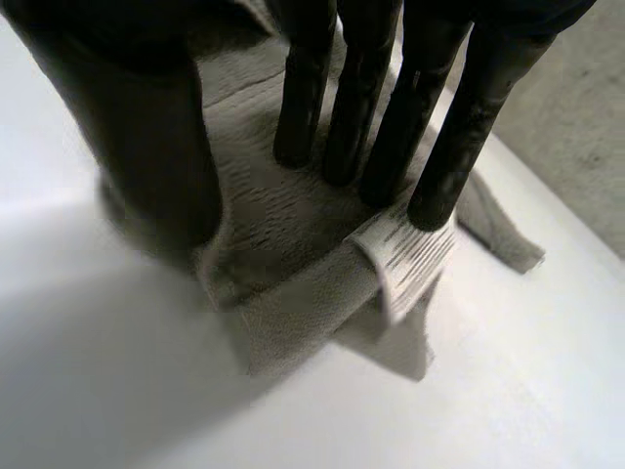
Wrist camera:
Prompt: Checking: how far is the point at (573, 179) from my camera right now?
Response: The camera is 62.7 cm from the point at (573, 179).

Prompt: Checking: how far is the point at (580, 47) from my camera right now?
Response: The camera is 59.5 cm from the point at (580, 47).

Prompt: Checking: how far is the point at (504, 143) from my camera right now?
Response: The camera is 68.3 cm from the point at (504, 143).

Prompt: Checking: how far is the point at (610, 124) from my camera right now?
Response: The camera is 58.6 cm from the point at (610, 124).

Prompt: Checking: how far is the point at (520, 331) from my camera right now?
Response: The camera is 39.5 cm from the point at (520, 331).

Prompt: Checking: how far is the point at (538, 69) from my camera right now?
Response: The camera is 63.3 cm from the point at (538, 69).

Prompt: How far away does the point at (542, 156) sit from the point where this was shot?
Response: About 65.1 cm from the camera.

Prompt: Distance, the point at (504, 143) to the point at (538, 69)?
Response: It's about 12.6 cm.

